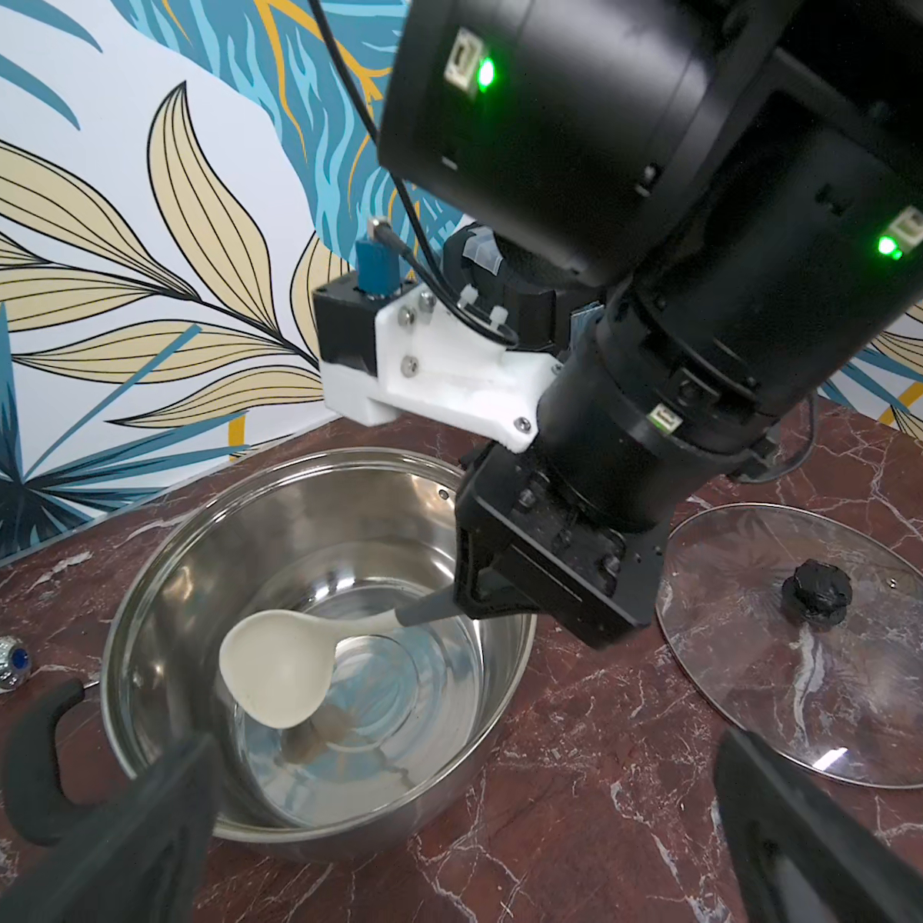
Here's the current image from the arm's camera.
Prompt: Left or right: which way must the jaws travel to line up with the spoon located at 279,645? Answer in a sentence.
Response: In this image, the spoon located at 279,645 sits on the gripper's left.

Prompt: Would the gripper still be short of the spoon located at 279,645 after advancing 10cm in the direction it points? (Y/N)
Response: Y

